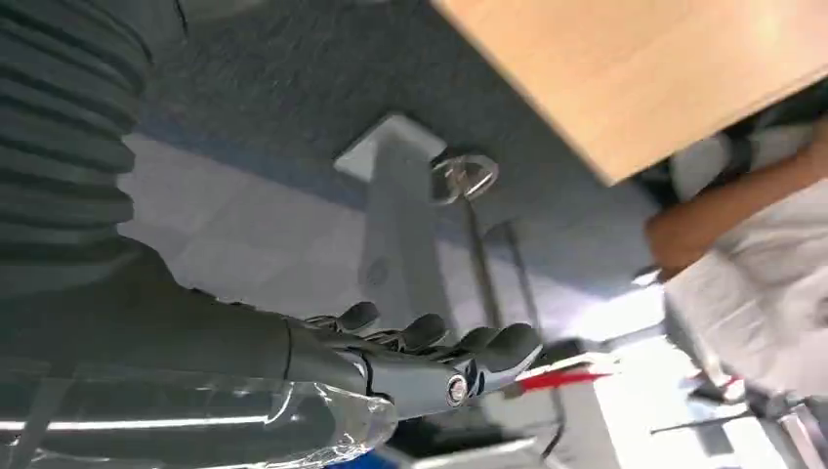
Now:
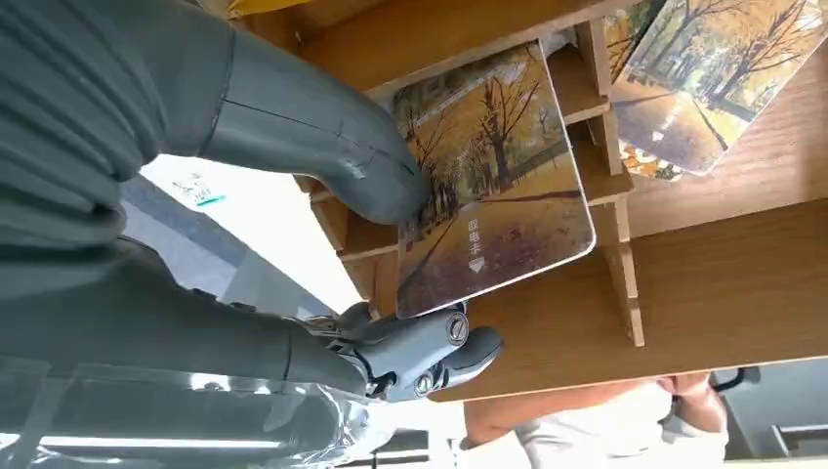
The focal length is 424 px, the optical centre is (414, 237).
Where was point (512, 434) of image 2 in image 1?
[714, 252]
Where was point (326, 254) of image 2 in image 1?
out of view
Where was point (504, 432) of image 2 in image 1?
[704, 251]
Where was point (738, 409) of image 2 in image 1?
out of view
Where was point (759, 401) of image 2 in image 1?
out of view
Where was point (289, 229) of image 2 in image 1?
out of view
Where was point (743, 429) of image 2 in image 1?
out of view
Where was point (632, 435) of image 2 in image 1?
out of view
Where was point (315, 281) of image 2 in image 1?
[502, 42]
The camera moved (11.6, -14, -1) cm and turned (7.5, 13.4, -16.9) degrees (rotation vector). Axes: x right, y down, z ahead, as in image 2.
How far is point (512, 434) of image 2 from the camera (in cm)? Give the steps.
Same point in image 1: (714, 252)
Lens distortion: small
Without the rotation = (714, 252) rotated by (-7.5, -13.4, 16.9) degrees = (568, 368)
Shift in y = 368 - 434 = -66 px
Pixels from centre = 368 - 237 = 131 px
Depth = (focal length × move down - pixels from centre × move ahead) / shift = (424 × (-14) - 131 × (-1)) / (-66) = (-5936 - (-131)) / (-66) = -5805 / (-66) = 88.0 cm
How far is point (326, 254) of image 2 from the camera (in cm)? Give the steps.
Same point in image 1: out of view, so can't triangulate
Estimated depth ≈ 35.3 cm
